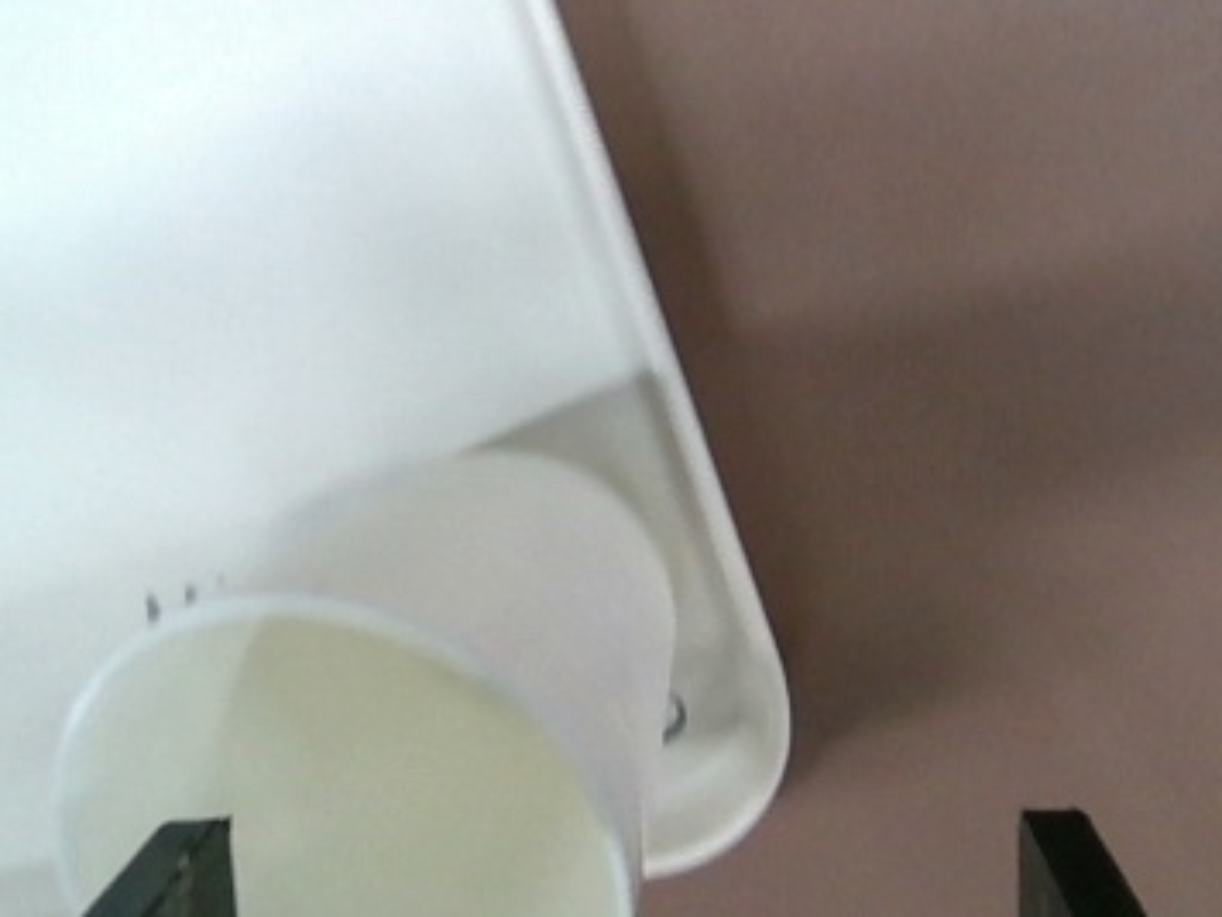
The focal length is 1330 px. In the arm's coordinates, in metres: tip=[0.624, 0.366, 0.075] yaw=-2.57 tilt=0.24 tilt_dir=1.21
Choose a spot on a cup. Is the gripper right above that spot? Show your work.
Cup: pixel (413, 705)
Spot straight below the gripper: (627, 836)
Error right in the picture: about -0.045 m
Error up in the picture: about -0.009 m, after correcting for the viewing angle (in raw pixels, the point is above the landing spot)
Picture right, in the arm's axes = (cos(yaw), sin(yaw)) = (cos(-2.57), sin(-2.57)) = (-0.841, -0.541)
Picture up, in the arm's axes = (-sin(yaw), cos(yaw)) = (0.541, -0.841)
Move = error right * picture right + error up * picture up = -0.045 * (-0.841, -0.541) + (-0.009) * (0.541, -0.841) = (0.033, 0.032) m
Target = tip + move = (0.624, 0.366) + (0.033, 0.032) = (0.657, 0.398) m
Length of the move = sqrt(0.033^2 + 0.032^2) = 0.046 m
Lined up (within 0.02 m)? 0.046 >= 0.02, so no
